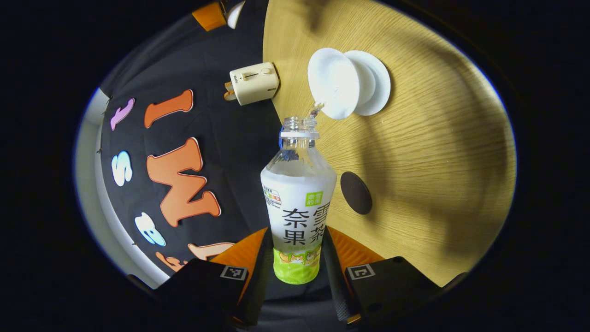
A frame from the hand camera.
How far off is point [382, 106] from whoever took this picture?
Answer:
12.8 cm.
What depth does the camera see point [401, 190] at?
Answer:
15.9 cm.
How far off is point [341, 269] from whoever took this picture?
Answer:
6.8 cm.
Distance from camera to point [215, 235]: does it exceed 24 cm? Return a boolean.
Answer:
True
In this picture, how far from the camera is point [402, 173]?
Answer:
15.0 cm.
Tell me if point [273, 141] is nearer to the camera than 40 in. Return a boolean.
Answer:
True
